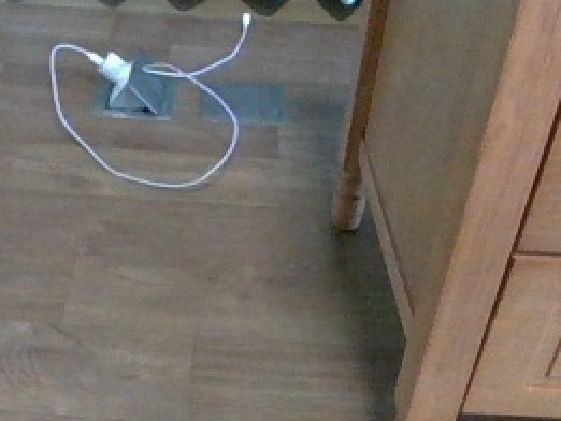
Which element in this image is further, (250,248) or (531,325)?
(250,248)

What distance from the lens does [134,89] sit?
1263 millimetres

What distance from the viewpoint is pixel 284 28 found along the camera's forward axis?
1.516 m

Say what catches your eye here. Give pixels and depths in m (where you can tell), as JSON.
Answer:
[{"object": "small grey box", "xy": [136, 95], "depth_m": 1.254}, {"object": "thin white looped cable", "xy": [130, 166]}]

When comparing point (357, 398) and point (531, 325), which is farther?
point (357, 398)

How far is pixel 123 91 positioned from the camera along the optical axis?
125.8 centimetres

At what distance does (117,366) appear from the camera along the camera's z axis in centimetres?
82.5

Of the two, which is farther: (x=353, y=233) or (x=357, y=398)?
(x=353, y=233)

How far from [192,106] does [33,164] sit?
272 mm

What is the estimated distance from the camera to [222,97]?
128.6 centimetres

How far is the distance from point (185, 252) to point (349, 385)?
25.2 cm

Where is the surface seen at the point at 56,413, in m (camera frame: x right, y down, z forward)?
(-0.204, 0.185, 0.768)

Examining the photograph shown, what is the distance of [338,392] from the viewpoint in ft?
2.727

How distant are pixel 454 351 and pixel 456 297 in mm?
53

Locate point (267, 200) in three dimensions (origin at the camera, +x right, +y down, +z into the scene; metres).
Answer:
(-0.018, -0.012, 1.079)

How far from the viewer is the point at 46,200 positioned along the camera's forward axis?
1030 mm

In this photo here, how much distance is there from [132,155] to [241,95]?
23.9 cm

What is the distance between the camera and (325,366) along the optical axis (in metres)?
0.857
